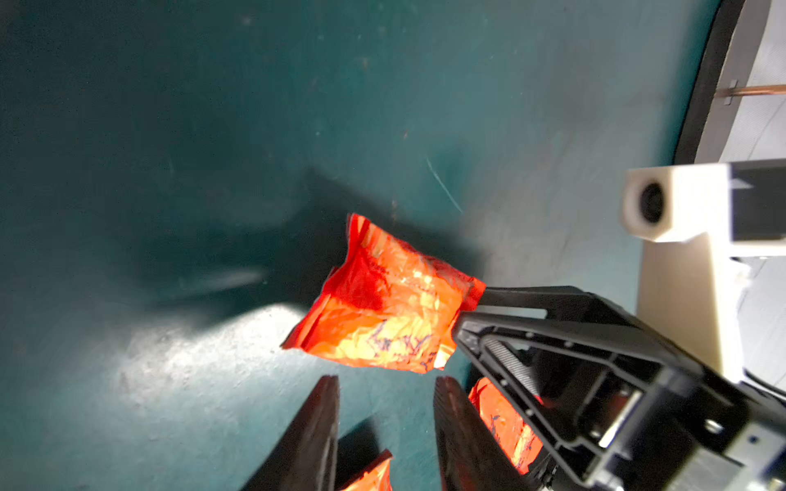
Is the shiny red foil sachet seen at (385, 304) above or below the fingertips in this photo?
Above.
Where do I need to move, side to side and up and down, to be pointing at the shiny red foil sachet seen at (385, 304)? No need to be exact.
0 cm to the left; 2 cm up.
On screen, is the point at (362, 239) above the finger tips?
Yes.
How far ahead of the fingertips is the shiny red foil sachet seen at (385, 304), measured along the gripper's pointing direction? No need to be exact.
2 cm.
